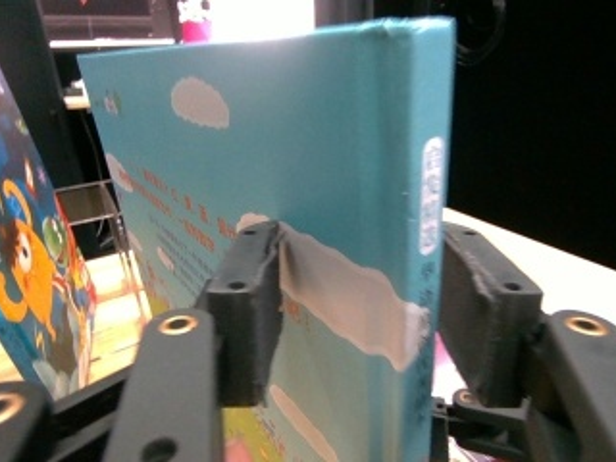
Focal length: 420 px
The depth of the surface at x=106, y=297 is 47.4 cm.
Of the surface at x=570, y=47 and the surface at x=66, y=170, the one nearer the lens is the surface at x=570, y=47.
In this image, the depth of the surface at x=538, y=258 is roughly 52.6 cm.
